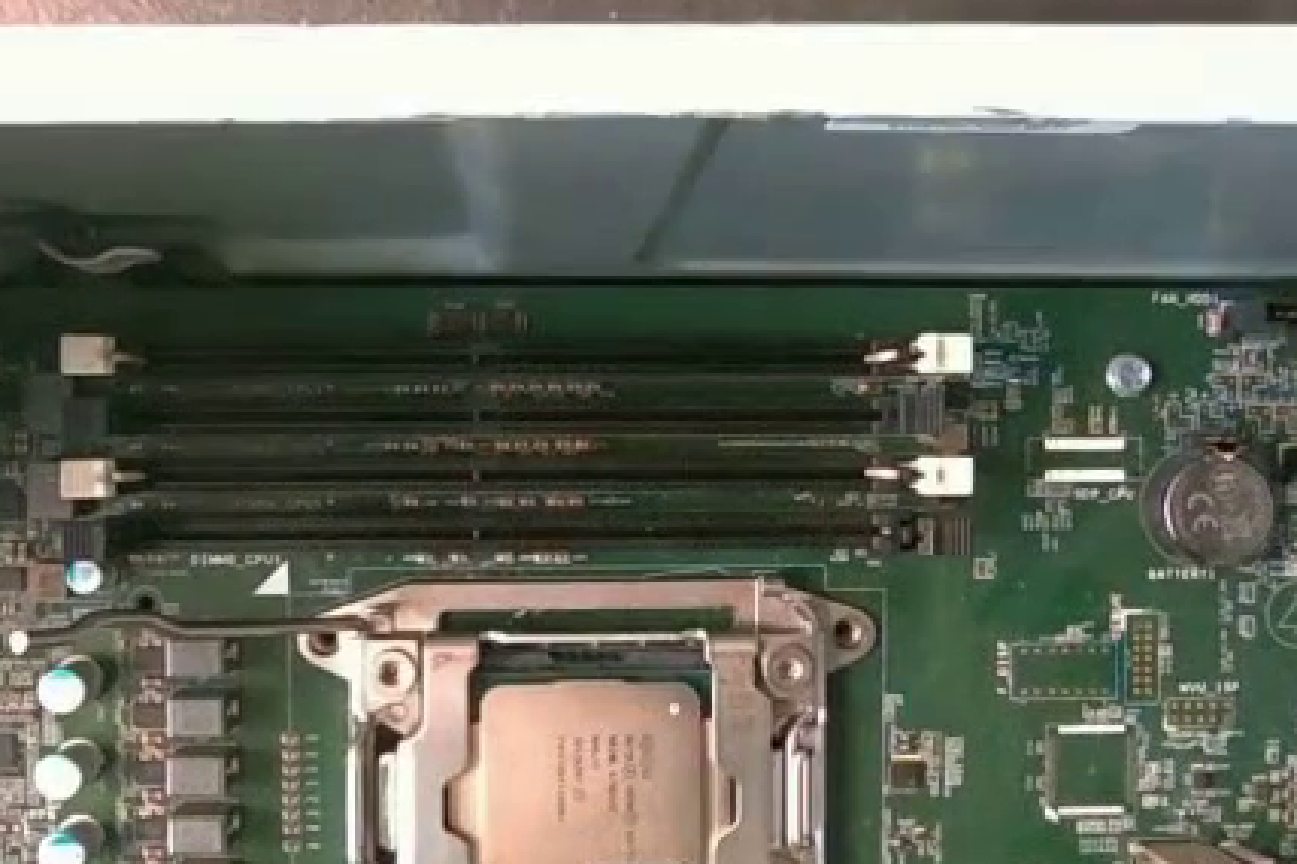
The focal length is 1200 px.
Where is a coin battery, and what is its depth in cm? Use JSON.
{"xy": [1204, 507], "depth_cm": 21.4}
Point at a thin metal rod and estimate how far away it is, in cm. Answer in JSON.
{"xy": [243, 629], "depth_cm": 19.4}
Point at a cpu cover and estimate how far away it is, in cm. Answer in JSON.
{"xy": [401, 774], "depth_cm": 20.8}
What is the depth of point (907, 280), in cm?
21.0
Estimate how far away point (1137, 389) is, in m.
0.218
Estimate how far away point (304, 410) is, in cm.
21.2
